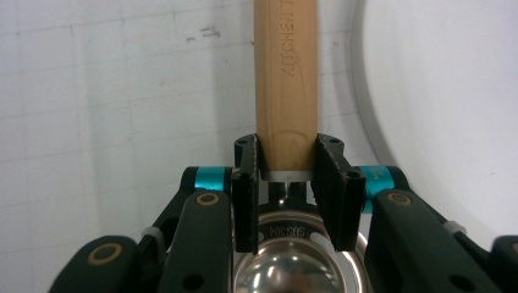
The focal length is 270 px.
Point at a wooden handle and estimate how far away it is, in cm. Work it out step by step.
Pixel: (285, 21)
Endpoints: (255, 86), (315, 86)
Apparent size = 315 − 255 = 60 px
Real size ≈ 2.1 cm
Depth = focal length × real size ÷ apparent size = 270 × 2.1 ÷ 60 = 9.4 cm
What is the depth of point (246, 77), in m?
0.12
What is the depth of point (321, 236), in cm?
8.4
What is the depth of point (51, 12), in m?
0.12
